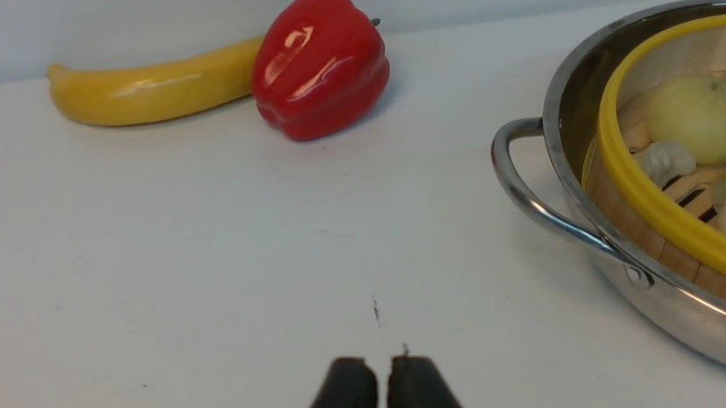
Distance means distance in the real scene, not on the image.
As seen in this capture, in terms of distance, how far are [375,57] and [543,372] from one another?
0.221m

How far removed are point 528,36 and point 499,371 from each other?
12.06 inches

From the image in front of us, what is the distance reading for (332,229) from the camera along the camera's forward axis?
1.530 feet

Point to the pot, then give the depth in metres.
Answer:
(690,312), 0.342 metres

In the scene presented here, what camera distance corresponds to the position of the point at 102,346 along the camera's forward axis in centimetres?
40.8

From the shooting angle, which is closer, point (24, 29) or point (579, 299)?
point (579, 299)

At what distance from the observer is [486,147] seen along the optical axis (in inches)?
20.34

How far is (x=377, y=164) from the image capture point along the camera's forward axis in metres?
0.508

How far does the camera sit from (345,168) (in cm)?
50.4

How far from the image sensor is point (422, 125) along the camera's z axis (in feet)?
1.755

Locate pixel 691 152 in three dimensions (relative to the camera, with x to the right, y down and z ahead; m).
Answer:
(0.169, -0.027, 0.426)

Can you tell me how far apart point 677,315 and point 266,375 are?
7.37 inches

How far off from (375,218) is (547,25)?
0.805 ft

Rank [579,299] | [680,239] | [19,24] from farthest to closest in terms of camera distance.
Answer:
[19,24] > [579,299] > [680,239]

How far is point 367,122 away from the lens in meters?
0.539

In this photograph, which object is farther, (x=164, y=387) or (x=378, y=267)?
(x=378, y=267)

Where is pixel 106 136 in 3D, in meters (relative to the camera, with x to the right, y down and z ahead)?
(-0.165, -0.043, 0.532)

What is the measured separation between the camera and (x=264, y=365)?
39.7 centimetres
